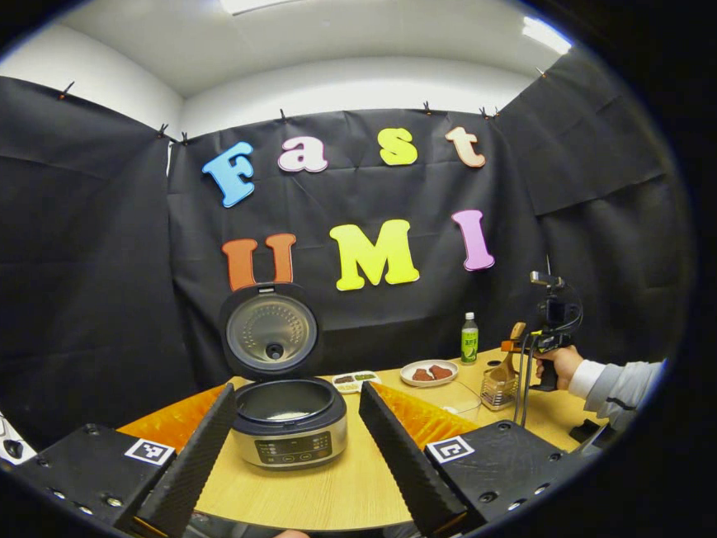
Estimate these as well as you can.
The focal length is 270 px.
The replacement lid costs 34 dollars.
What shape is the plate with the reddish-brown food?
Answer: Oval
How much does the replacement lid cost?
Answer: 34 dollars
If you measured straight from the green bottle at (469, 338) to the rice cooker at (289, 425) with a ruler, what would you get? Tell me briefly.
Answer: Straight-line distance, the green bottle at (469, 338) to the rice cooker at (289, 425): 69.2 centimetres.
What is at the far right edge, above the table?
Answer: It is a person's arm with the hand holding a black gripper device.
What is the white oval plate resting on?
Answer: The wooden table
